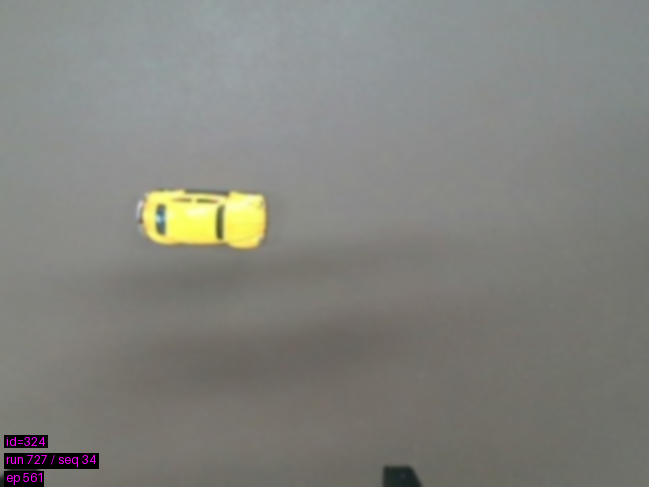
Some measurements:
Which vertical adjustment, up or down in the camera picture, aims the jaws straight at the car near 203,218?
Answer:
up
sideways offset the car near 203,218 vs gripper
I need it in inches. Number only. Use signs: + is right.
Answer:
-1.1
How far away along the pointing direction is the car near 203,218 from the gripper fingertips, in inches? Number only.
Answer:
12.6
